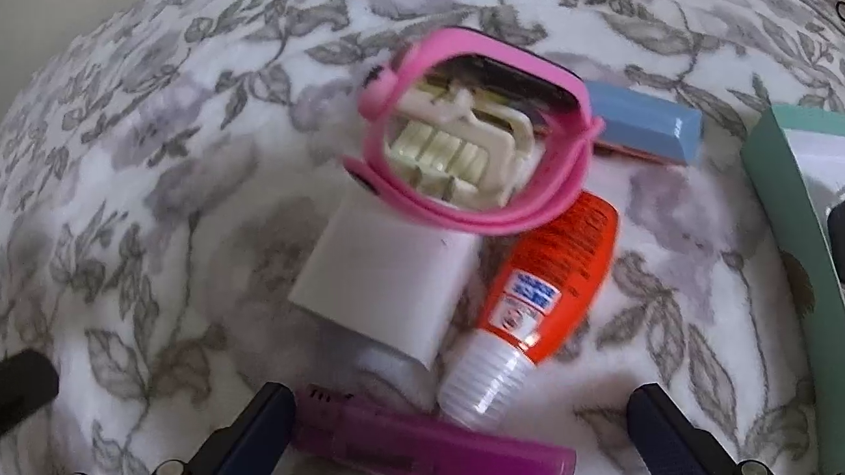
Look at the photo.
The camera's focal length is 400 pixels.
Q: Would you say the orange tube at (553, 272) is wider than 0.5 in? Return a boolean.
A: true
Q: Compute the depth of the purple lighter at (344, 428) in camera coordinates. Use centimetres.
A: 10.3
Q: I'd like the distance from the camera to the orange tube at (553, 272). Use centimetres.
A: 10.5
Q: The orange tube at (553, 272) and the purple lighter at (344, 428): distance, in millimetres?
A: 72
